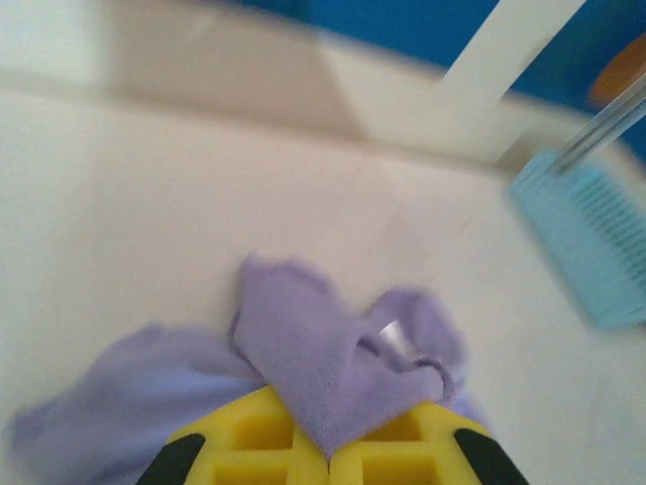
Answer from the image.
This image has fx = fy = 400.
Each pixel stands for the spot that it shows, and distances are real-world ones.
### Pixel (560,320) is how far from pixel (121,278)?
54.7 cm

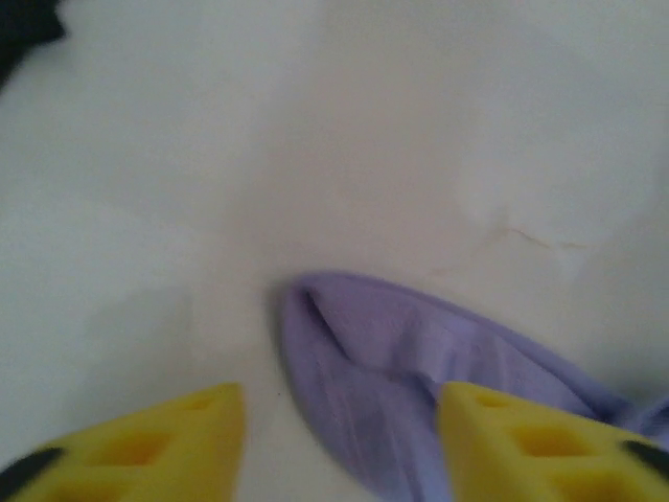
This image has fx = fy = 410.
### Pixel (341,347) is how far from pixel (52,252)?
10.7 cm

